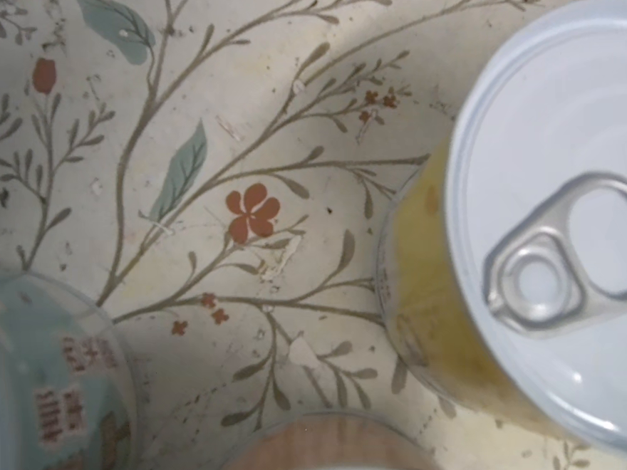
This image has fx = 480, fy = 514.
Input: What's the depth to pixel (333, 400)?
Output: 127 mm
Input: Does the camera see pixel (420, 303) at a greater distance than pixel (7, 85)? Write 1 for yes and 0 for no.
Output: 0
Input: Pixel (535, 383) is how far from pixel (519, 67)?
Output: 49 mm
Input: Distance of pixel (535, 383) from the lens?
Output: 71 mm
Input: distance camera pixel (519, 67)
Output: 81 mm
